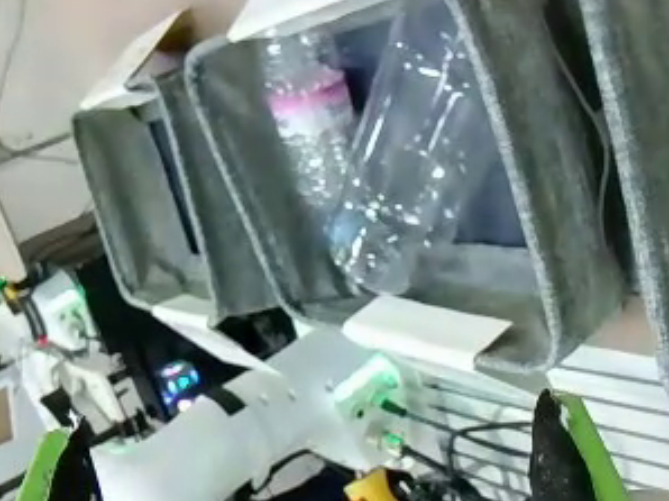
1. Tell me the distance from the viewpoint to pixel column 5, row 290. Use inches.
80.7 inches
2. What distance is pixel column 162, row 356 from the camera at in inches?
89.3 inches
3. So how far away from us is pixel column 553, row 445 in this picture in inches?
5.1 inches
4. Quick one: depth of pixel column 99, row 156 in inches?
33.6 inches
